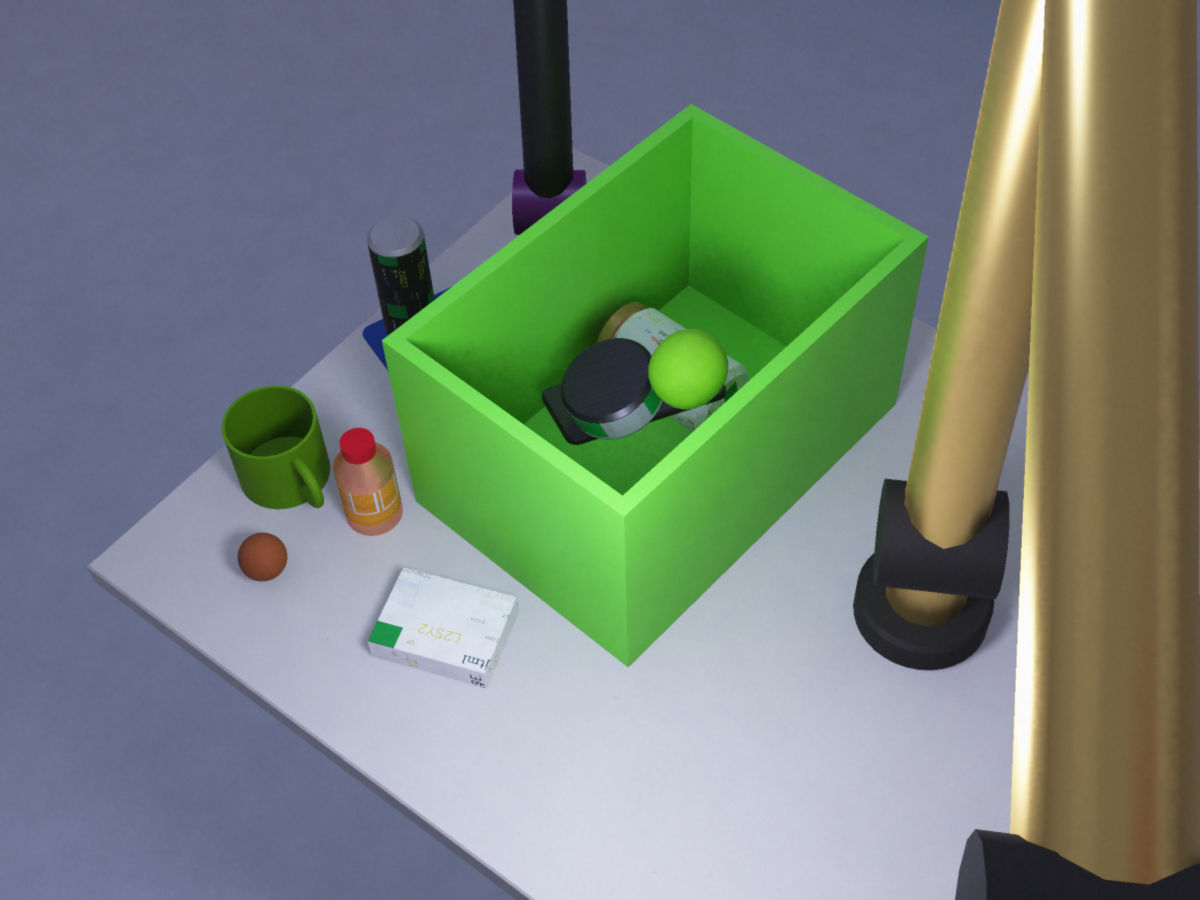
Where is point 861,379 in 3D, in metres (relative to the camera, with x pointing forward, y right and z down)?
(1.347, 0.229, -0.062)

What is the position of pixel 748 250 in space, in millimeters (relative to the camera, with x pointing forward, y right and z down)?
(1449, 140, -188)

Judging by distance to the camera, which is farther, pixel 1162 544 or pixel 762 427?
pixel 762 427

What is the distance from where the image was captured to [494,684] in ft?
4.220

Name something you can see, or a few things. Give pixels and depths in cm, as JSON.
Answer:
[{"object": "mug", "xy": [275, 433], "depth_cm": 144.3}, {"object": "box", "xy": [444, 627], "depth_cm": 129.1}]

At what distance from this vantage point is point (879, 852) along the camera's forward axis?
1187 millimetres

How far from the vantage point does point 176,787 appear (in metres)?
1.967

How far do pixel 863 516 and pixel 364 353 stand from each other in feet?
1.677

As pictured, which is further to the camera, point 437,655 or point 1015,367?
point 437,655

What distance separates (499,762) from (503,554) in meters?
0.185

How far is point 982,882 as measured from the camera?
0.532 metres

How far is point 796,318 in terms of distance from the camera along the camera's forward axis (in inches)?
57.56

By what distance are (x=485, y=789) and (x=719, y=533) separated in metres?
0.283

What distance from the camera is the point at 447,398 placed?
1.210m

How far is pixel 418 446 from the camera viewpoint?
1.316 meters

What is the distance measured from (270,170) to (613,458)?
1.466m

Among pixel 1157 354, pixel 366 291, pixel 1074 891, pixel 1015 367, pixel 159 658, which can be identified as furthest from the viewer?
pixel 366 291

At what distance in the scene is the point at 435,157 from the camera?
2.683m
